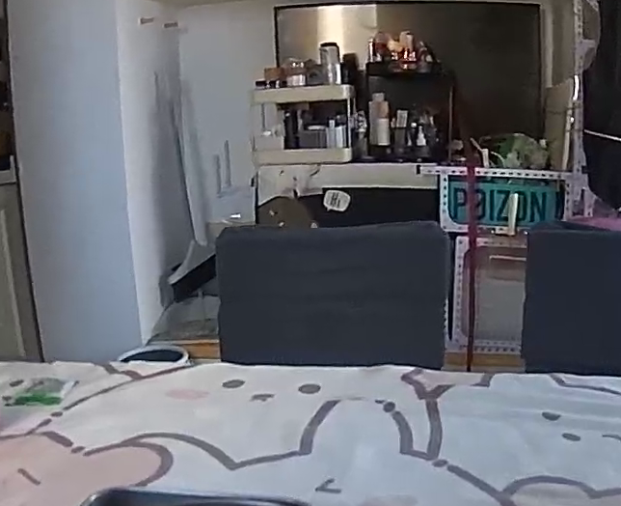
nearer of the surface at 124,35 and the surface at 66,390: the surface at 66,390
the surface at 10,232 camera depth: 8.4 feet
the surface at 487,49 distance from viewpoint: 8.5 feet
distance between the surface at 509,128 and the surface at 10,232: 6.2 feet
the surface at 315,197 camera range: 8.0 feet
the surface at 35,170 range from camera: 8.1 feet
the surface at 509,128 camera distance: 8.6 feet
